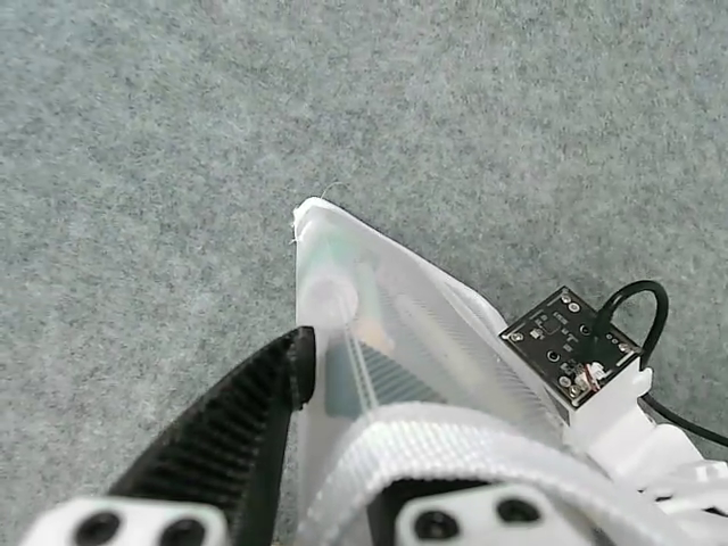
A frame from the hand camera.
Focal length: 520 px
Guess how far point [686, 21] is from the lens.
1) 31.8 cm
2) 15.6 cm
1
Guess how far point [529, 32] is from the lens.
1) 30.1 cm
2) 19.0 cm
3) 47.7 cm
1
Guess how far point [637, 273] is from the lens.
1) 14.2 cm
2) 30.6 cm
2
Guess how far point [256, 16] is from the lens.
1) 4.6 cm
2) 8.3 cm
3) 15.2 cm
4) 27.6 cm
4
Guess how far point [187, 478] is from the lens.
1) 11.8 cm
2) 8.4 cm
2
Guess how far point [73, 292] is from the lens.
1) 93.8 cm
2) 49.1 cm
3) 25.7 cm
3
